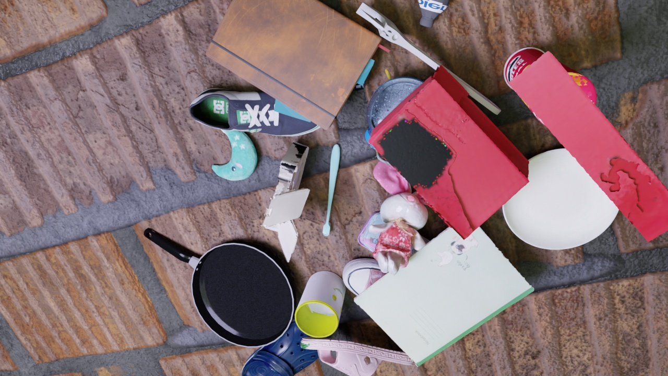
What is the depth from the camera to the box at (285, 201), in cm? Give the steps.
Edges: (308, 146), (282, 250)
True size parallel to the image plane ≈ 17.9 cm
Size in pixels = √((308 - 282)² + (250 - 146)²) = 107 px
Focal length ≈ 480 px
Distance = focal length · true size / size in pixels = 480 · 17.9 / 107 = 80.3 cm
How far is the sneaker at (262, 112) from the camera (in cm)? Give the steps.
Edges: (189, 112), (319, 126)
True size parallel to the image plane ≈ 22.0 cm
Size in pixels = √((319 - 189)² + (126 - 112)²) = 131 px
Distance = focal length · true size / size in pixels = 480 · 22.0 / 131 = 80.6 cm
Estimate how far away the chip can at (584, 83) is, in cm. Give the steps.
Edges: (503, 69), (594, 86)
True size parallel to the image plane ≈ 12.5 cm
Size in pixels = √((594 - 503)² + (86 - 69)²) = 93 px
Distance = focal length · true size / size in pixels = 480 · 12.5 / 93 = 64.5 cm
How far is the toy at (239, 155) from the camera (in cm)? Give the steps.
Edges: (234, 130), (234, 181)
True size parallel to the image plane ≈ 9.2 cm
Size in pixels = 181 - 130 = 51 px
Distance = focal length · true size / size in pixels = 480 · 9.2 / 51 = 86.6 cm
